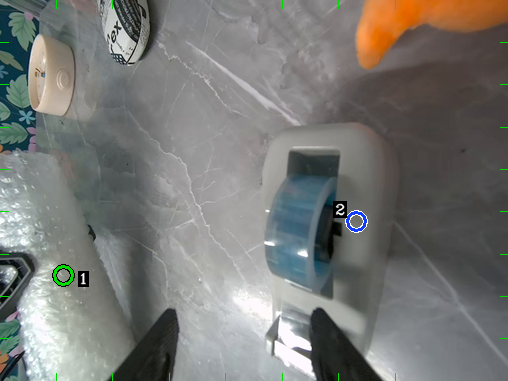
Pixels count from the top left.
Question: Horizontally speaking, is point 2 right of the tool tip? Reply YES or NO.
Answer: YES.

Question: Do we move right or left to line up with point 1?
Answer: Left.

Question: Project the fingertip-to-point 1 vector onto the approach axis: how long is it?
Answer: Approx. 8.1 centimeters.

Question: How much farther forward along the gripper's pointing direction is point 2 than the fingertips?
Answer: Approx. 1.2 centimeters.

